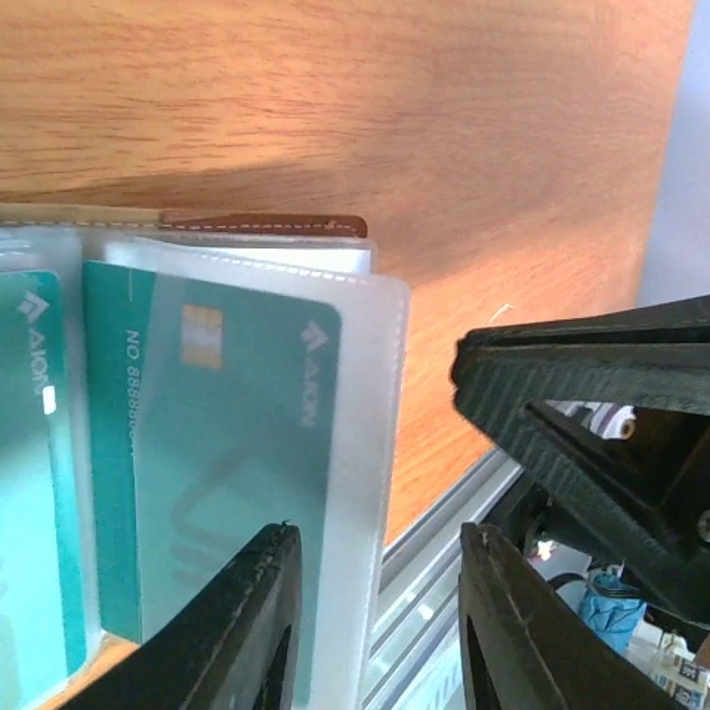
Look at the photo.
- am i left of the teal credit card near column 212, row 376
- No.
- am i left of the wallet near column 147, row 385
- No.
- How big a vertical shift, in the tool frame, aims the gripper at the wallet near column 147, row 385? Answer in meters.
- 0.021 meters up.
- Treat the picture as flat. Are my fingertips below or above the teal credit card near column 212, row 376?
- Below.
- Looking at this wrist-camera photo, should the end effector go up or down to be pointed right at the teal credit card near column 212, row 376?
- Up.
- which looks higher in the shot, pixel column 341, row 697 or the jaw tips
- The jaw tips.
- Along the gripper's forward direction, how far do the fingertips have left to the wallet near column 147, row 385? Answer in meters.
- About 0.020 meters.
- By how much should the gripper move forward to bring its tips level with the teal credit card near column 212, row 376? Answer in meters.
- About 0.016 meters.
